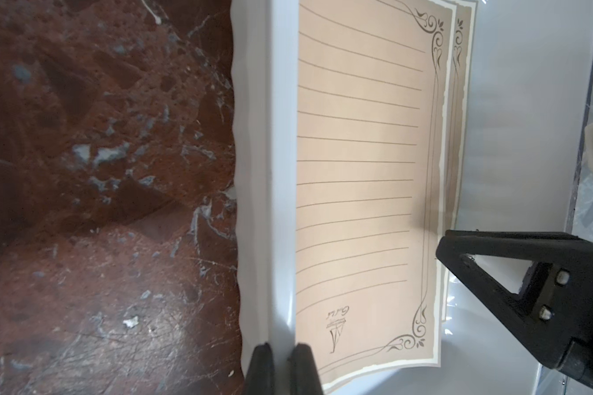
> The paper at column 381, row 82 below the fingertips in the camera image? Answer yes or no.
no
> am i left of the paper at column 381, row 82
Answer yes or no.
yes
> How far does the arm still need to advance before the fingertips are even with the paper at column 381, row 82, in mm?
about 136 millimetres
